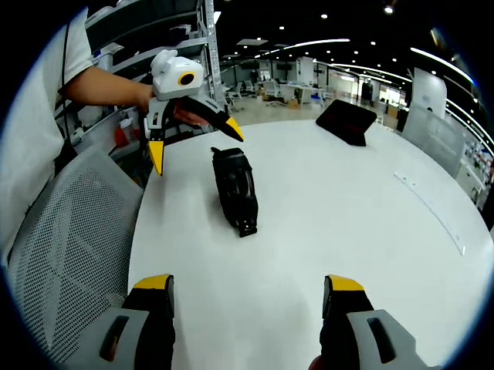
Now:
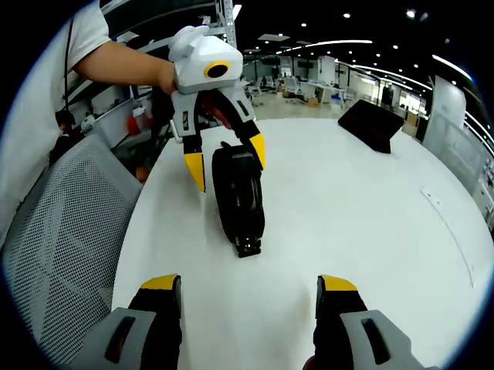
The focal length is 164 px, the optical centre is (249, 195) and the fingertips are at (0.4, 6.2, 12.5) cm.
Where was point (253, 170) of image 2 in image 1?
[246, 167]
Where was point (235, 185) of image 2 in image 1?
[235, 175]
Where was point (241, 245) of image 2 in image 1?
[241, 226]
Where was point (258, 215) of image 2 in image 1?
[252, 200]
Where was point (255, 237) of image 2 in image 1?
[251, 219]
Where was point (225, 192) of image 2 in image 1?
[225, 183]
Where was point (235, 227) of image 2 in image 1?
[235, 212]
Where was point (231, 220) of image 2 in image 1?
[231, 206]
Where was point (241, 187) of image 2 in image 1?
[239, 179]
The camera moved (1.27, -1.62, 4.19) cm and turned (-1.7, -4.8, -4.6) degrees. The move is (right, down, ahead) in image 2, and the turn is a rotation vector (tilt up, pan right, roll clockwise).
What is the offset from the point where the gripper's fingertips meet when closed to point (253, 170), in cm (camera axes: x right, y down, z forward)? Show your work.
Match in image 1: (246, 167)
Lens distortion: small
With the camera's turn undone = (246, 167) rotated by (1.7, 4.8, 4.6) degrees = (262, 162)
Parallax in x = 262 - 253 = 9 px, too small to triangulate
Depth by eye ≈ 15.5 cm
Right of the camera = (x - centre x) × depth / focal length = (253 - 249) × 15.5 / 164 = 0.4 cm
Down from the camera = (y - centre y) × depth / focal length = (170 - 195) × 15.5 / 164 = -2.4 cm
Offset = (right, down, depth) - fingertips = (0.4, -2.4, 15.5) - (0.4, 6.2, 12.5) = (0.0, -8.6, 3.0) cm
Between the fingers? no
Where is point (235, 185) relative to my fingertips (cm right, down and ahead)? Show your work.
Match in image 1: (235, 175)
Lens distortion: too large to triangulate
Depth by eye ≈ 14.9 cm
Right of the camera = (x - centre x) × depth / focal length = (235 - 249) × 14.9 / 164 = -1.3 cm
Down from the camera = (y - centre y) × depth / focal length = (185 - 195) × 14.9 / 164 = -0.9 cm
Offset = (right, down, depth) - fingertips = (-1.3, -0.9, 14.9) - (0.4, 6.2, 12.5) = (-1.7, -7.1, 2.4) cm
Between the fingers? no
